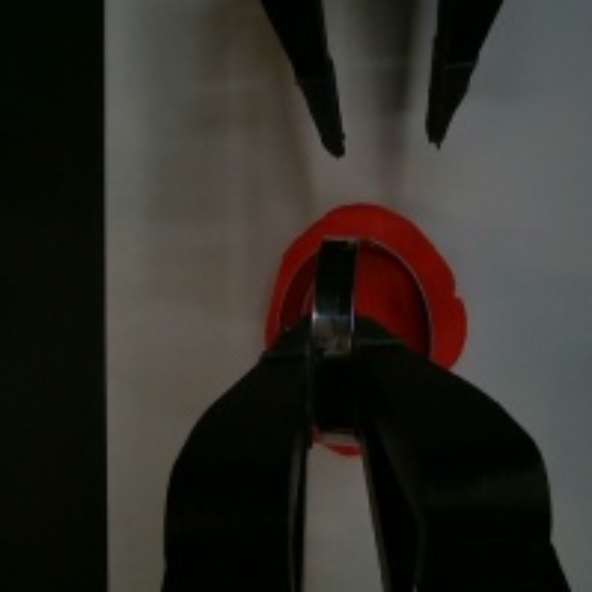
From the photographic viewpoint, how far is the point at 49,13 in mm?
258

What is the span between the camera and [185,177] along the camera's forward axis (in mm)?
242

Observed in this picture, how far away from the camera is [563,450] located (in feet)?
0.700

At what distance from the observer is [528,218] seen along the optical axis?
0.217 meters

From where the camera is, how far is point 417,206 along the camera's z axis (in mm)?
224

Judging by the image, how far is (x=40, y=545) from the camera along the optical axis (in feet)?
0.840

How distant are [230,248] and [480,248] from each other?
0.123 metres

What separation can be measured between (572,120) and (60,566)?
312 millimetres

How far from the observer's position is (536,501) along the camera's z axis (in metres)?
0.070

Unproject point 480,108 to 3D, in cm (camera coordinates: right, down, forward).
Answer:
(8.9, -6.8, 22.1)

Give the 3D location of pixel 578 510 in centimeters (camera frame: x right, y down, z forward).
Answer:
(13.0, 7.4, 21.2)

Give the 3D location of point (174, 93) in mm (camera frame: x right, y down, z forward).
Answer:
(-64, -80, 244)

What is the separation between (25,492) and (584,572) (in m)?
0.285

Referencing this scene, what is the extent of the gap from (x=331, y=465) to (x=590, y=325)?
13.1 centimetres

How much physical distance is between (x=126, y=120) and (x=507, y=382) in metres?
0.217

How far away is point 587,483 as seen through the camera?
21.2 cm

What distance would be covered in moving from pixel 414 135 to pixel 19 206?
216mm

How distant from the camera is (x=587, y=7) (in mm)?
215
